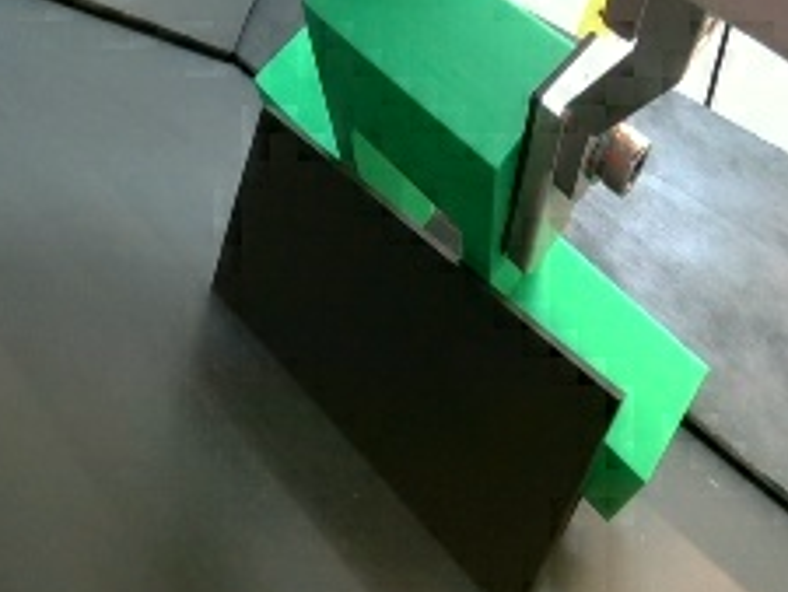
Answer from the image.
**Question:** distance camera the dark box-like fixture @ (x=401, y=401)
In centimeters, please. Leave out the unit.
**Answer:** 14.6

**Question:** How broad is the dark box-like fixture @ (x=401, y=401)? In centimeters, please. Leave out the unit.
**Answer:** 5.1

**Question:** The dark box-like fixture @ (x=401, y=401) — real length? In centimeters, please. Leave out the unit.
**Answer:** 11.7

